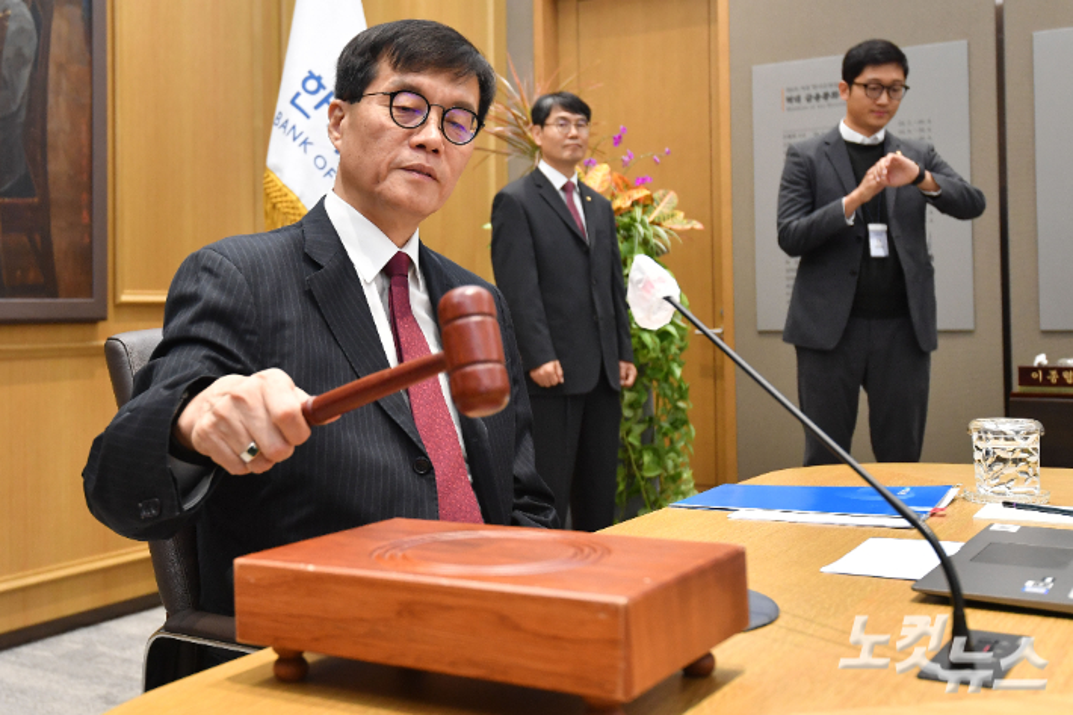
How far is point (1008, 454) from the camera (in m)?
1.454
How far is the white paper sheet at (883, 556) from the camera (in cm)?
106.2
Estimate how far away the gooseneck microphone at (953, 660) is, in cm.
73.2
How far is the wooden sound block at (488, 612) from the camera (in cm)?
61.3
